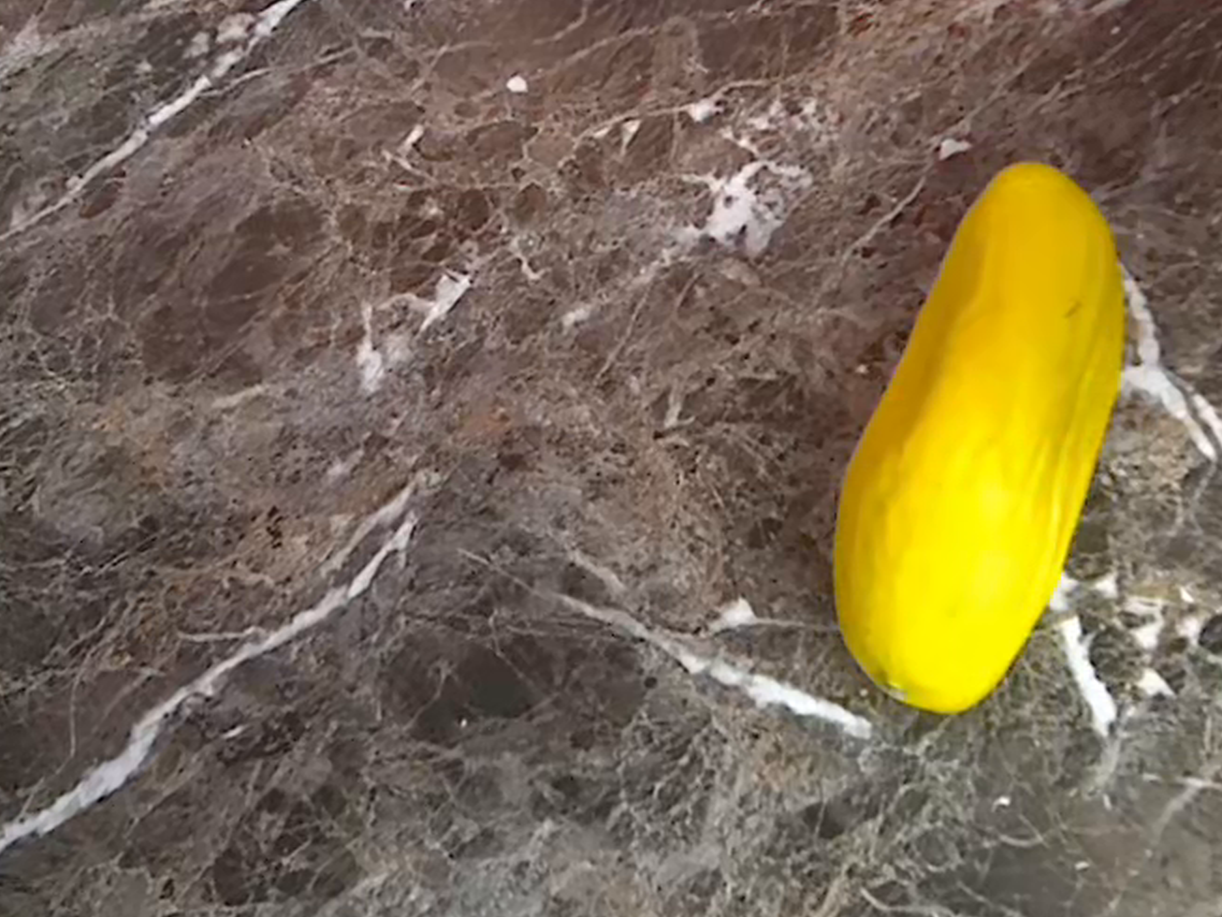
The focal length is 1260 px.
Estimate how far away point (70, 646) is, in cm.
35.8
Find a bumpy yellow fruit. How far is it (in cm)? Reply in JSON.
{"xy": [985, 436], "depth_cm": 27.5}
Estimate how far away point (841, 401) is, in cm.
34.3
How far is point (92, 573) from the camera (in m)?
0.365
